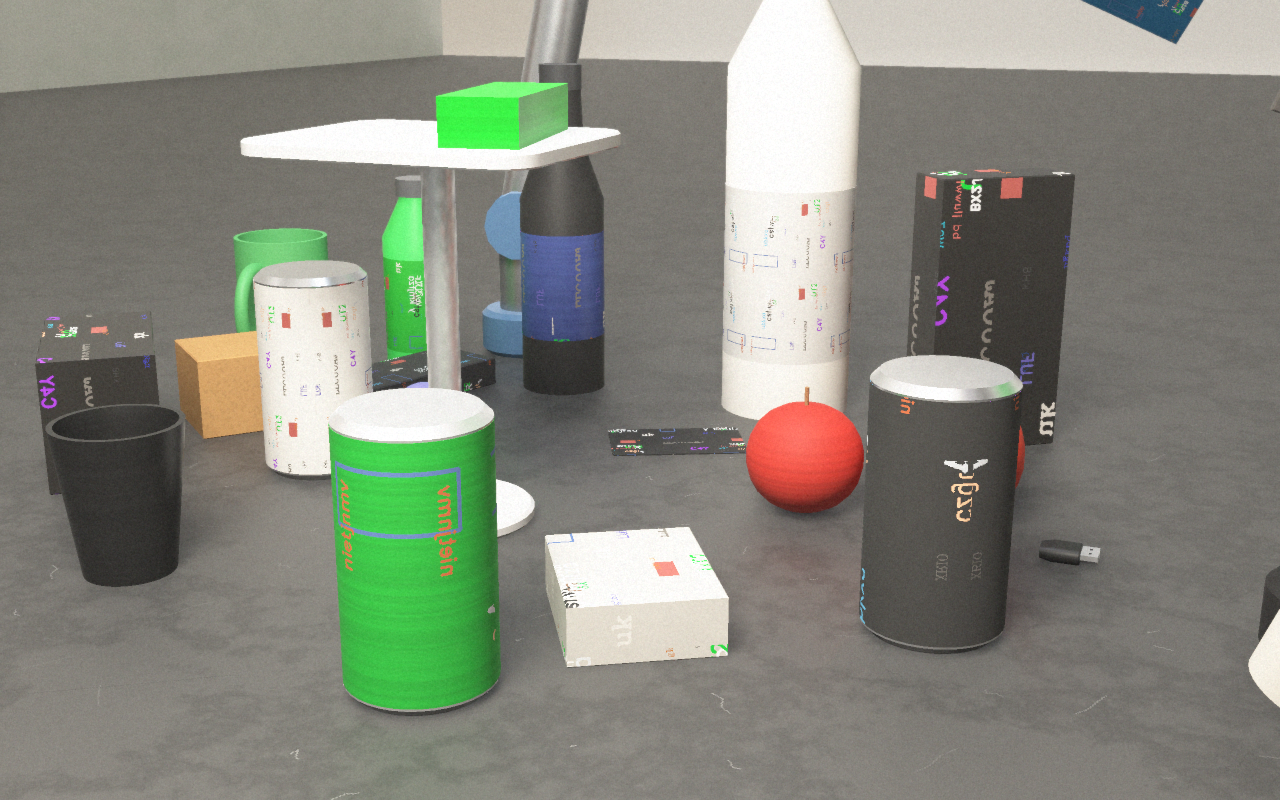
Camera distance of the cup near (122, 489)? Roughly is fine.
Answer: 70 cm
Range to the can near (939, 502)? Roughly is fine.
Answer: 63 cm
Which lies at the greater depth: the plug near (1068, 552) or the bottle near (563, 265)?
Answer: The bottle
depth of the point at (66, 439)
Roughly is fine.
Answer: 70 cm
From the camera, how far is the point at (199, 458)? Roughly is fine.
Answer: 92 cm
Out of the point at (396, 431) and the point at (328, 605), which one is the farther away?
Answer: The point at (328, 605)
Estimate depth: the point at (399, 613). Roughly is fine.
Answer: 58 cm
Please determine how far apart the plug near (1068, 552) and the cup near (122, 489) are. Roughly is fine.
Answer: 47 cm
